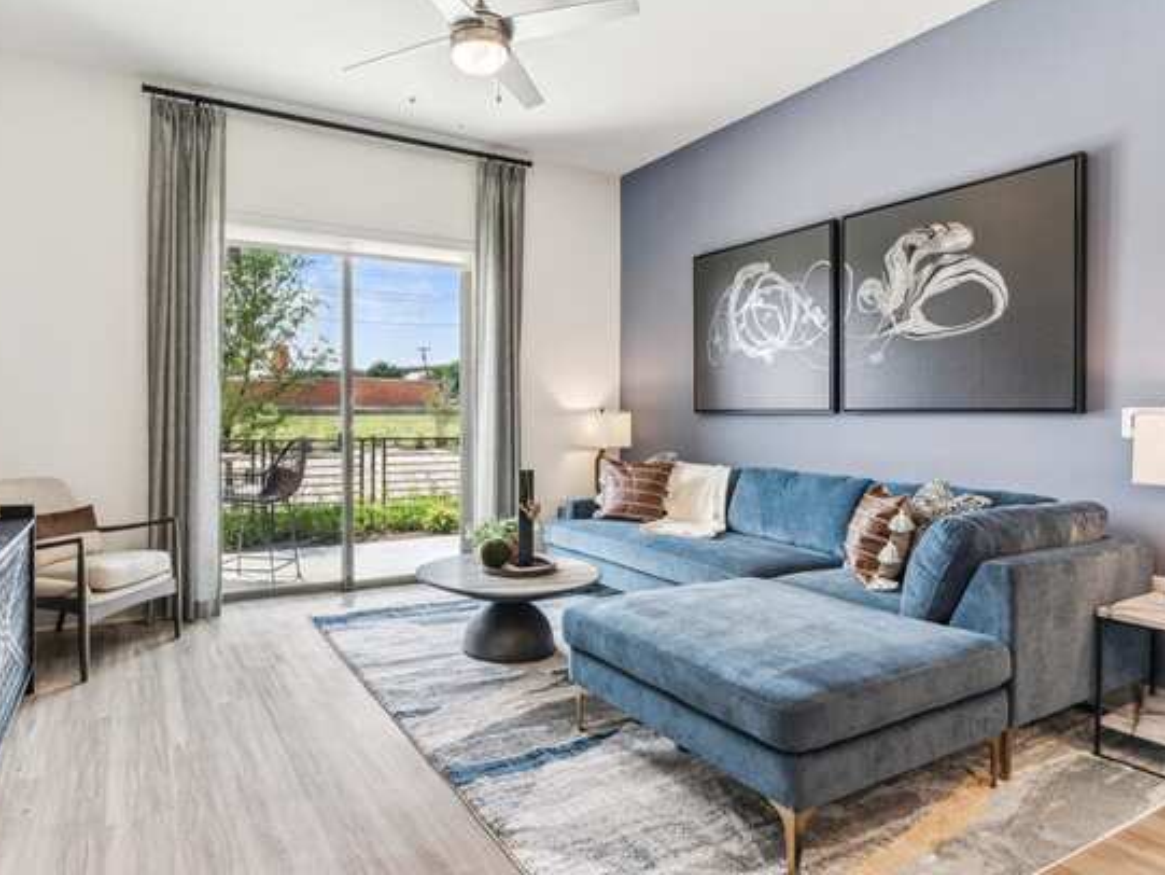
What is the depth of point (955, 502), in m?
3.020
